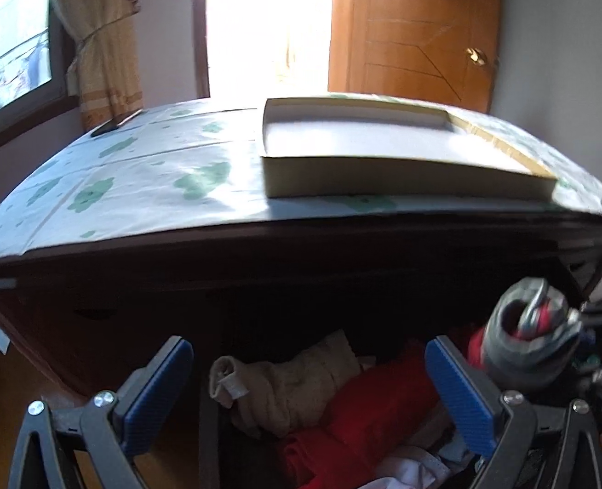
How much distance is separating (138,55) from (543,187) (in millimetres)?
1195

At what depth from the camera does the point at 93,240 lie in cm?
14.4

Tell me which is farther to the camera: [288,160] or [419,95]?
[419,95]

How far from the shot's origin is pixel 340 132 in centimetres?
30.9

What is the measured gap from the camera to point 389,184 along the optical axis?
17.4 cm

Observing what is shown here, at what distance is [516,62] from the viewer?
22.46 inches

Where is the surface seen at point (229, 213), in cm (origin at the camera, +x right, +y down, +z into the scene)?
(-4.2, -1.8, 16.1)

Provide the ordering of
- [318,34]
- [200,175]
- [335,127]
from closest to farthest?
1. [200,175]
2. [335,127]
3. [318,34]

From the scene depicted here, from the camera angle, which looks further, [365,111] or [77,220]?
[365,111]

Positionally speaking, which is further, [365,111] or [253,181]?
[365,111]

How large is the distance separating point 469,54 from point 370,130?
2.610 ft

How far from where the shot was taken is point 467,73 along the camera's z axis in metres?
0.722

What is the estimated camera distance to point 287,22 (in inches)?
79.03

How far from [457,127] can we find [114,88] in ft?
3.413

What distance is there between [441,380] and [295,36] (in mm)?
2836

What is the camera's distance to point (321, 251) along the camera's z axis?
0.159 m

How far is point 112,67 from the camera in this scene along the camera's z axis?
0.687 metres

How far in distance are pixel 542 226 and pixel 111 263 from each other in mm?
319

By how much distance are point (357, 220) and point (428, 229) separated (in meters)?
0.046

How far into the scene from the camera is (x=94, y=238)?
0.145 m

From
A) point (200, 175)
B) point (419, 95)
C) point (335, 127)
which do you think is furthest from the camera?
point (419, 95)

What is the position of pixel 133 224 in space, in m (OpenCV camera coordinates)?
(-0.105, -0.014, 0.155)

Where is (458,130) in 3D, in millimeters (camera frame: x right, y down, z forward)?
(227, -171, 347)
